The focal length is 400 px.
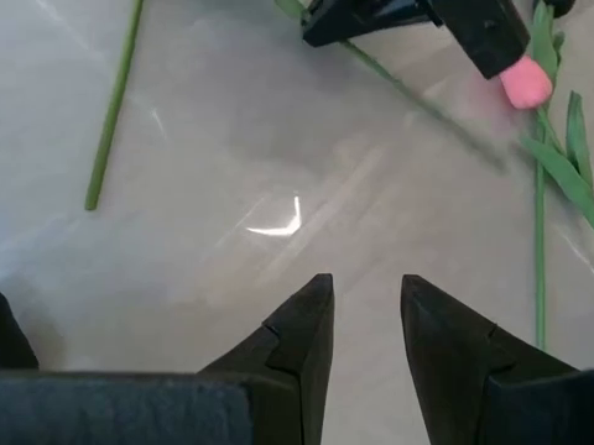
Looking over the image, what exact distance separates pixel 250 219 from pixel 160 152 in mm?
53

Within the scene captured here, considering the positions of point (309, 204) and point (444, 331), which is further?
point (309, 204)

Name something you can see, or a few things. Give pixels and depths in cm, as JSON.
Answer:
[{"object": "loose stem", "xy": [110, 111], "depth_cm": 19.2}]

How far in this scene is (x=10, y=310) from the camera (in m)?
0.152

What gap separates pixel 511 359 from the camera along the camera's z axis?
5.9 centimetres

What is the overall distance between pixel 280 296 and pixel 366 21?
0.152 meters

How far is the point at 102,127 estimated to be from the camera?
19.0 cm

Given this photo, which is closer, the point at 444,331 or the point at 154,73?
the point at 444,331

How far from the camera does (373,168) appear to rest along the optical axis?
0.238 meters

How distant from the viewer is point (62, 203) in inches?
7.01

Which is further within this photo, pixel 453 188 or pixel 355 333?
pixel 453 188

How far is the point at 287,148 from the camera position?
0.723ft

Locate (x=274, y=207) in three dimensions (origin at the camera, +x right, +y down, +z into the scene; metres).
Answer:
(-0.011, -0.008, 0.211)

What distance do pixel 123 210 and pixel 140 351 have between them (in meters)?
0.062

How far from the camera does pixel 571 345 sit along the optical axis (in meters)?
0.269

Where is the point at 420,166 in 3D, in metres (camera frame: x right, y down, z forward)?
(0.079, -0.036, 0.251)

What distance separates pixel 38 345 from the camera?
6.50 inches

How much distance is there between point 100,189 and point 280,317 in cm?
13.9
